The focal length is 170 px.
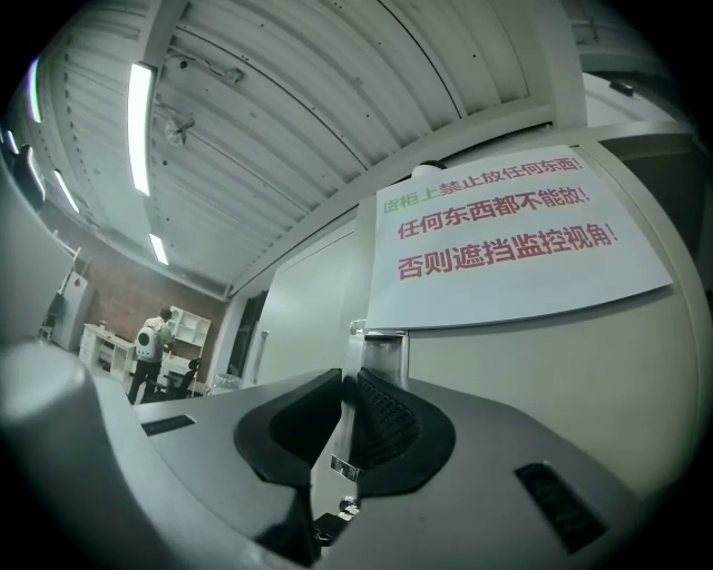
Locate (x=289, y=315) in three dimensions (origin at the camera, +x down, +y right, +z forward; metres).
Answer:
(0.048, -0.109, 0.270)

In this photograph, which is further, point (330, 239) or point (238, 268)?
point (238, 268)

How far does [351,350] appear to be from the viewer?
11.4 cm

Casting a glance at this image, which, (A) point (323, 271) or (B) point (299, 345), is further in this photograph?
(A) point (323, 271)

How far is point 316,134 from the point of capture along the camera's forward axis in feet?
2.90

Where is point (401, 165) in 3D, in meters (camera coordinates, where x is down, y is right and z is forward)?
(-0.745, 0.290, 0.877)

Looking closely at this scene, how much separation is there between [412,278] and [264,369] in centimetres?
28.6

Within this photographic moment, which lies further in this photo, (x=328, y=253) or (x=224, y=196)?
(x=224, y=196)

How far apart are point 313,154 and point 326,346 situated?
53.65 inches

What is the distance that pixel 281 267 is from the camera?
0.40m

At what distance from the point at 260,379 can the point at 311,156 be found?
1.38m

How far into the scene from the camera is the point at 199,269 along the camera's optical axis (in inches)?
117.45

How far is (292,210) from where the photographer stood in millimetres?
1538

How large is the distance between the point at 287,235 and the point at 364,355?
1.98 meters

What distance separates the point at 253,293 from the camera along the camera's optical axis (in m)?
3.10

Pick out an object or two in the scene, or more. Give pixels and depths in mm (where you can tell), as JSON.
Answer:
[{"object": "paper sign", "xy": [500, 234], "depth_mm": 106}, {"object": "person", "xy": [150, 340]}, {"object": "thin metal door handle", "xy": [373, 345], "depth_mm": 113}]

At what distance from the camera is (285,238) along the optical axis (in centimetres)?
184.2

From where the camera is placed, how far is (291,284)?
314 mm
